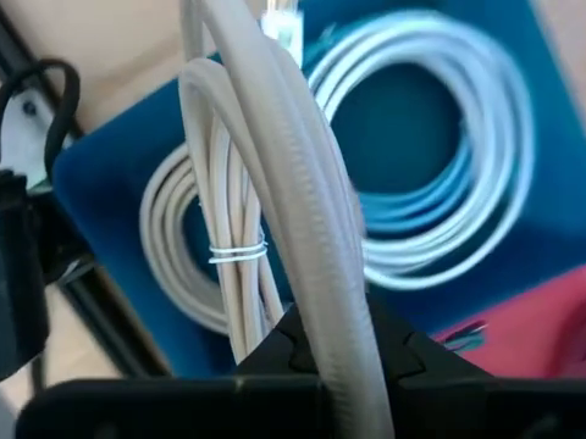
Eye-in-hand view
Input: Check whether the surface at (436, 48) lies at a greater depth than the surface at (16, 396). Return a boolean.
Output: false
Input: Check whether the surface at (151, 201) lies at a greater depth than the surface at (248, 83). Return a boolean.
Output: true
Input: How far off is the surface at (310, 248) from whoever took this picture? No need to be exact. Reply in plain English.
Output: Relative to the camera, the surface at (310, 248) sits at a depth of 6cm.
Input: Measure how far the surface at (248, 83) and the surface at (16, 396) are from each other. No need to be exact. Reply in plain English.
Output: The surface at (248, 83) and the surface at (16, 396) are 39cm apart.
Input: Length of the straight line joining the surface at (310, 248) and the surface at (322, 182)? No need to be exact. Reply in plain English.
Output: The surface at (310, 248) and the surface at (322, 182) sit about 1cm from each other.
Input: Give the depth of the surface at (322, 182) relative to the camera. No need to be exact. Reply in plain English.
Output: The estimated depth of the surface at (322, 182) from the camera is 6cm.
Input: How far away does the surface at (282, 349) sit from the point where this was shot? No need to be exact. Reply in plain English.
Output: The camera is separated from the surface at (282, 349) by 7cm.
